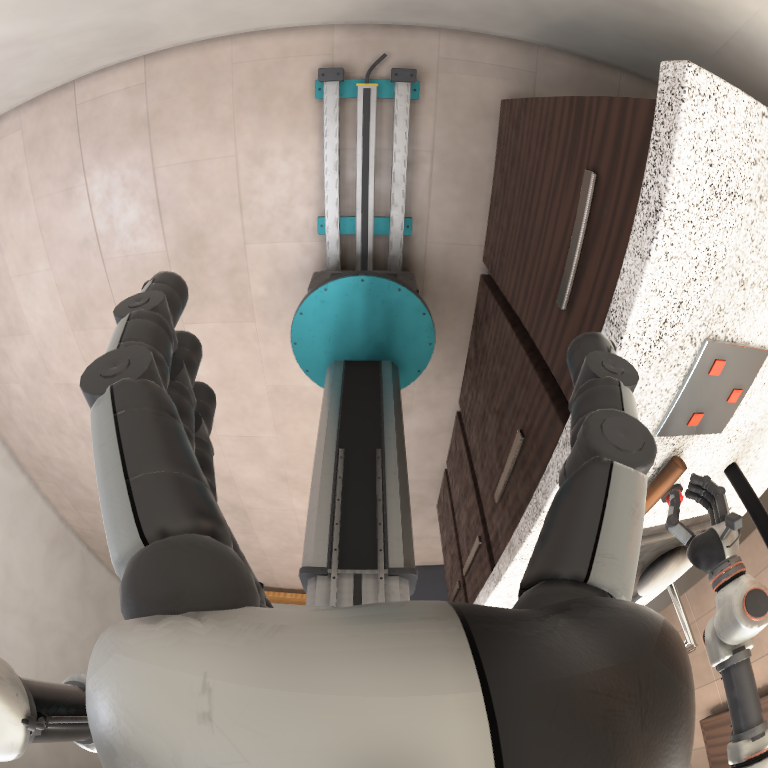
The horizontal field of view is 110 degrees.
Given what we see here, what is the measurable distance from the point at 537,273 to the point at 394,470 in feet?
1.763

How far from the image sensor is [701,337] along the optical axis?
0.411 meters

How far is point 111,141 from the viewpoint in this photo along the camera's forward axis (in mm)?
932

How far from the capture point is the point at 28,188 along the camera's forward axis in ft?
3.152

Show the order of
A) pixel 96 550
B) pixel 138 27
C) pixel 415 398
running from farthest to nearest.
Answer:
pixel 96 550
pixel 415 398
pixel 138 27

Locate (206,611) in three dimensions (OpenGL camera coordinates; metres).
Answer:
(-0.019, -0.024, -0.035)

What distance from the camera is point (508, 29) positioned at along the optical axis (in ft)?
2.384

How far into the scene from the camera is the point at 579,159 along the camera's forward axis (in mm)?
561

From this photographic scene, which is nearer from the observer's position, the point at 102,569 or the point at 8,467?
the point at 8,467

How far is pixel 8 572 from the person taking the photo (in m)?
1.646

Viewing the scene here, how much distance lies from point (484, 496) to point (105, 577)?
12.104 feet

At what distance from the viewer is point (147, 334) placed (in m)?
0.082

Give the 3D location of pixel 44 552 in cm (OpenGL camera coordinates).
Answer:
(-261.0, -129.5, -207.6)

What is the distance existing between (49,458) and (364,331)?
231.8 cm

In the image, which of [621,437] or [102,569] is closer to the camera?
[621,437]

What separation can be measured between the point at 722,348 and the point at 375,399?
0.827 meters

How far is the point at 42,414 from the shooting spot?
1667 mm

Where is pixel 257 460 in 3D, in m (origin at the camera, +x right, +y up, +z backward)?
(-0.621, -0.376, -1.865)

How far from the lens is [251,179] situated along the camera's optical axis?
3.543 feet

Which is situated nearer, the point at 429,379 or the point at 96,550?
the point at 429,379

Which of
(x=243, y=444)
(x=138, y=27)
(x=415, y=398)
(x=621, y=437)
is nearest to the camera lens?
(x=621, y=437)

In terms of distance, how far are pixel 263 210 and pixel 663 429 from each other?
3.963 ft

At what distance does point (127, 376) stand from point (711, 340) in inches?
23.59
